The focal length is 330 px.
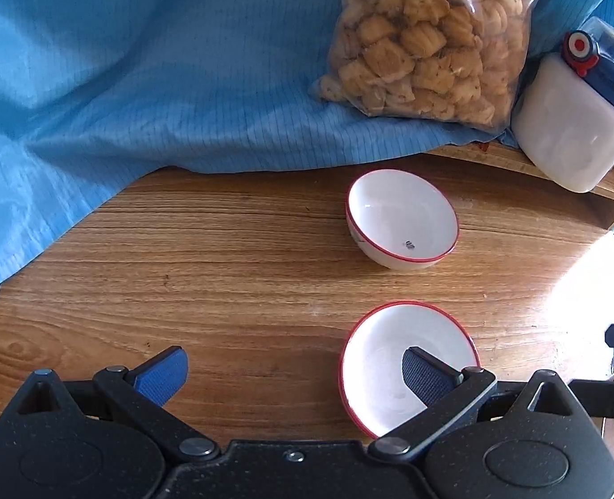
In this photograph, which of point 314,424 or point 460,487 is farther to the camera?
point 314,424

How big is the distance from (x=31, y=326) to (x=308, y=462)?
0.821 feet

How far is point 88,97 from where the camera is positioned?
8.49 inches

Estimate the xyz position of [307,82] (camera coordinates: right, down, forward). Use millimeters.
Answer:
(1, -136, 247)

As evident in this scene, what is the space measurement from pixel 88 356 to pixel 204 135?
176 millimetres

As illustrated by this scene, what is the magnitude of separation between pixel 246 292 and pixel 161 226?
0.303 ft

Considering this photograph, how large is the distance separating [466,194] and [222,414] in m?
0.292

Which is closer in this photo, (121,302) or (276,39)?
(121,302)

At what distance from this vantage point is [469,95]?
20.6 centimetres

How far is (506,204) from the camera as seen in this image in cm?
30.8

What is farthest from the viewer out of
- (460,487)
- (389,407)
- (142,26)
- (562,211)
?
(562,211)

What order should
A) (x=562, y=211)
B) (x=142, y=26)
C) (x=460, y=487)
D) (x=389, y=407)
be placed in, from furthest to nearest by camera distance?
(x=562, y=211)
(x=142, y=26)
(x=389, y=407)
(x=460, y=487)

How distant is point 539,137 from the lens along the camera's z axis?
0.224 m

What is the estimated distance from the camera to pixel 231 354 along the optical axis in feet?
0.654

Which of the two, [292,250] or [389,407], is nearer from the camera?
[389,407]

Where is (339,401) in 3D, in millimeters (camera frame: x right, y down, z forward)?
(20, 93, 189)

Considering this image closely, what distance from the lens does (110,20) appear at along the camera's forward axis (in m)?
0.172

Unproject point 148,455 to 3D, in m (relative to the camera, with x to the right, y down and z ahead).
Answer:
(-0.029, 0.038, 0.048)

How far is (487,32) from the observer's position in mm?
164

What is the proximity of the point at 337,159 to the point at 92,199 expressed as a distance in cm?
21.3

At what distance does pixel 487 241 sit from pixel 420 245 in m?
0.082

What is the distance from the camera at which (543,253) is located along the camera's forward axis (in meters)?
0.278

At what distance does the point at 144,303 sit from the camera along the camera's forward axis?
0.211 m
